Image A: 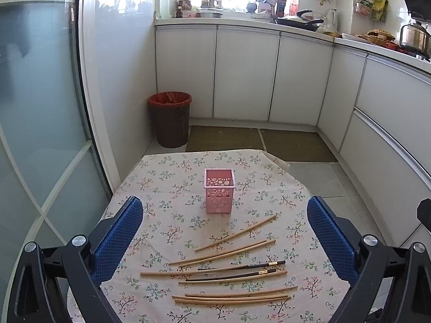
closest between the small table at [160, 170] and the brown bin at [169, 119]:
small table
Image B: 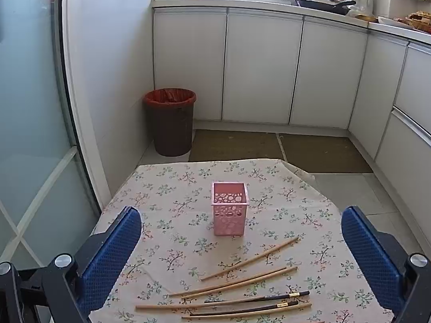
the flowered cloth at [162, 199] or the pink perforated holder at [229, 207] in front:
pink perforated holder
